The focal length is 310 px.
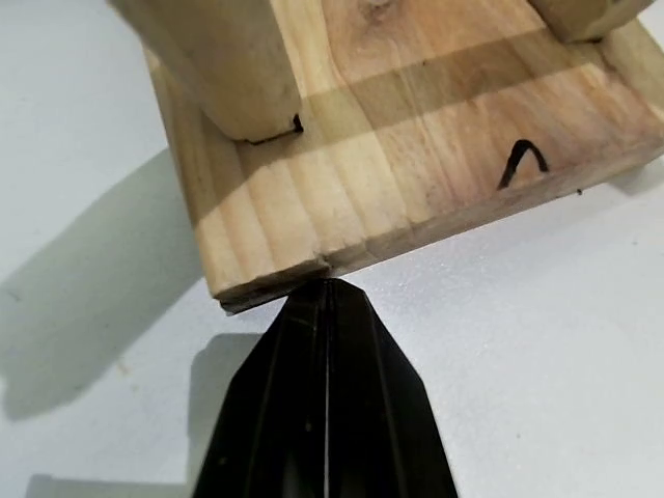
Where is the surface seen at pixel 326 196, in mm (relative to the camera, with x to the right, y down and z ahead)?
(-1, -20, 90)

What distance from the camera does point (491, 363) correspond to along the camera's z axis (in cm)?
10.0

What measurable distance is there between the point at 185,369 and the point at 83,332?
36 mm

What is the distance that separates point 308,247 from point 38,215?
0.330 feet

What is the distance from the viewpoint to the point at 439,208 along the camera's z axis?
0.09m

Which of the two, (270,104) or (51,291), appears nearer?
(270,104)

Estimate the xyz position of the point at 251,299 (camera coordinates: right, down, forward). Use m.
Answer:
(-0.024, 0.010, 0.096)

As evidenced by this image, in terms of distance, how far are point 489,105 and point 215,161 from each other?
0.09 meters

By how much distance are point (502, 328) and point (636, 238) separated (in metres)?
0.06

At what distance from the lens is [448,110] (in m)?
0.10

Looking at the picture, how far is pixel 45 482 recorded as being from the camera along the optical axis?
0.09 m

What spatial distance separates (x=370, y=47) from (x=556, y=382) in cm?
12.4

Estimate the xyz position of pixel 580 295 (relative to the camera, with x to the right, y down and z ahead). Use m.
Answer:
(0.084, 0.010, 0.106)

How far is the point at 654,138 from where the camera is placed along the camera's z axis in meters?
0.10

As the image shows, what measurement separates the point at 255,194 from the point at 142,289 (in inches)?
2.04

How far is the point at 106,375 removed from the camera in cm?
9.8

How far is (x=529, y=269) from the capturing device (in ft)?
0.35

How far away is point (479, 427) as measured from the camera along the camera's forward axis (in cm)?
9.5

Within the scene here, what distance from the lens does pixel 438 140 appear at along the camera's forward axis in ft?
0.31
